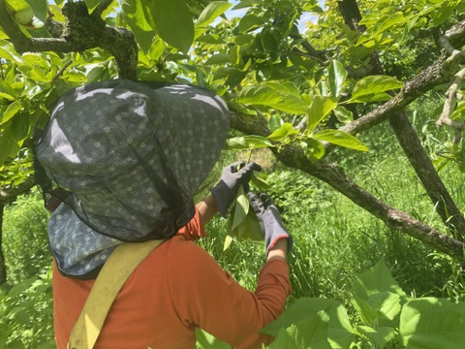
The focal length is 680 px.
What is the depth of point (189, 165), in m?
1.309
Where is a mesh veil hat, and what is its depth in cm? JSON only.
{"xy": [125, 165], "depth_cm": 120.3}
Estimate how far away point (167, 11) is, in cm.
105.6
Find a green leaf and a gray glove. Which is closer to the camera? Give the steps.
Green leaf: pixel (273, 97), depth ≈ 130.3 cm
Gray glove: pixel (269, 220), depth ≈ 169.4 cm
Compare the depths: 130.3 < 169.4
Closer to the camera: green leaf
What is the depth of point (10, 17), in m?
1.087
